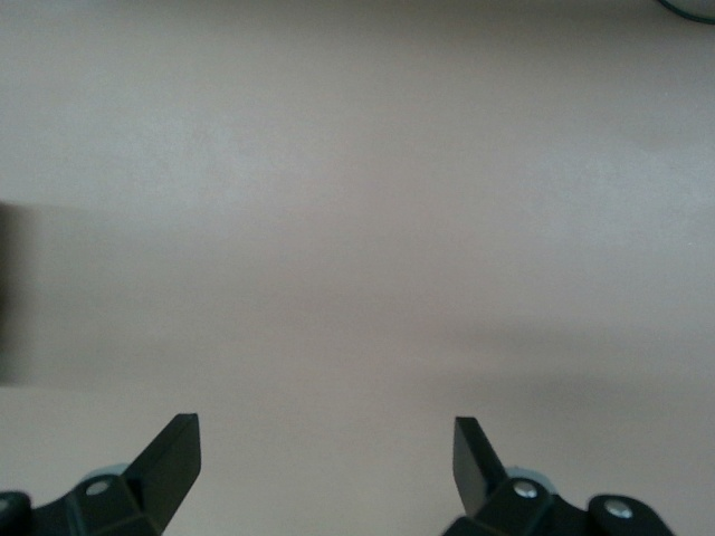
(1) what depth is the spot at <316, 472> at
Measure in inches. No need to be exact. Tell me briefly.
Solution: Relative to the camera, the spot at <316, 472> sits at a depth of 24 in.
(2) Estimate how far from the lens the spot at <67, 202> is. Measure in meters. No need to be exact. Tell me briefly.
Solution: Relative to the camera, the spot at <67, 202> sits at a depth of 0.57 m.
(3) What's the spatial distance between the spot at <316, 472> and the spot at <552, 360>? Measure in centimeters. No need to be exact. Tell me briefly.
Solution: The spot at <552, 360> lies at a distance from the spot at <316, 472> of about 36 cm.
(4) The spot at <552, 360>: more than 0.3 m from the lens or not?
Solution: Yes
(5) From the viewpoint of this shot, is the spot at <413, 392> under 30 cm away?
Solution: No
